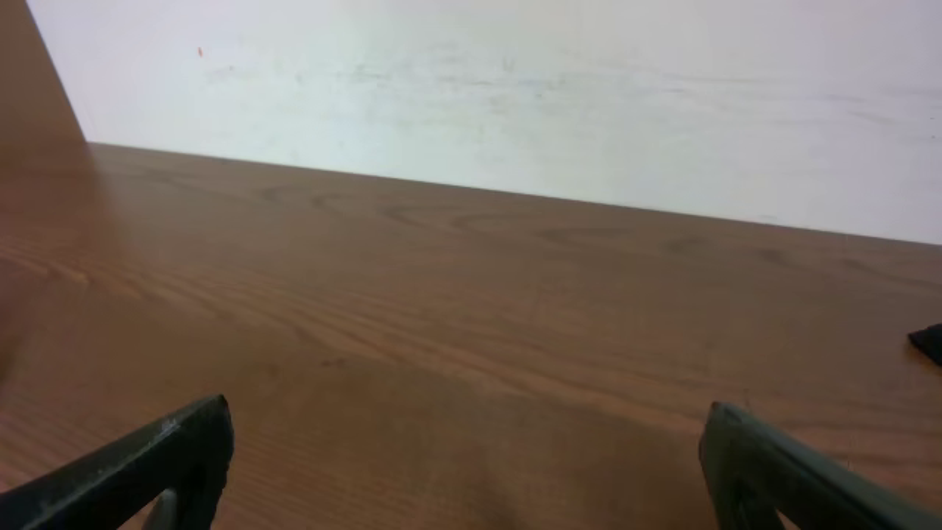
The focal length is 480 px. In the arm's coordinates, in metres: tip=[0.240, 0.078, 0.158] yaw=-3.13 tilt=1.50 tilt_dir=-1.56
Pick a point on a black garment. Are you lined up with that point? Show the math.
Black garment: at (928, 342)
Spot straight below the gripper: below the picture
Offset right in the picture ~ 0.339 m
Offset up in the picture ~ 0.220 m
Picture right, in the arm's axes = (cos(yaw), sin(yaw)) = (cos(-3.13), sin(-3.13)) = (-1.000, -0.012)
Picture up, in the arm's axes = (-sin(yaw), cos(yaw)) = (0.012, -1.000)
Move = offset right * picture right + offset up * picture up = 0.339 * (-1.000, -0.012) + 0.220 * (0.012, -1.000) = (-0.336, -0.224) m
Goal = tip + move = (0.240, 0.078) + (-0.336, -0.224) = (-0.096, -0.146) m
Length of the move = sqrt((-0.336)**2 + (-0.224)**2) = 0.404 m
Lined up (within 0.02 m)? 0.404 >= 0.02, so no
